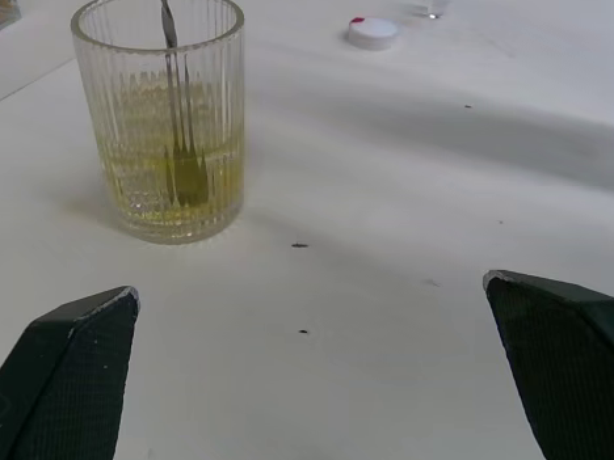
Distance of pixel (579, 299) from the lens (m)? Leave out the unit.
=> 0.081
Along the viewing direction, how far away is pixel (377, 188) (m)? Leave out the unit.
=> 0.280
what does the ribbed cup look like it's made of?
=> It looks like clear glass, though it could be clear plastic.
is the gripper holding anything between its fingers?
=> No, nothing's gripped.
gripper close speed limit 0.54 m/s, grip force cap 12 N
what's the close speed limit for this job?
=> 0.54 m/s
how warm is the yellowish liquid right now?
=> I can't tell the liquid's temperature from a photo.
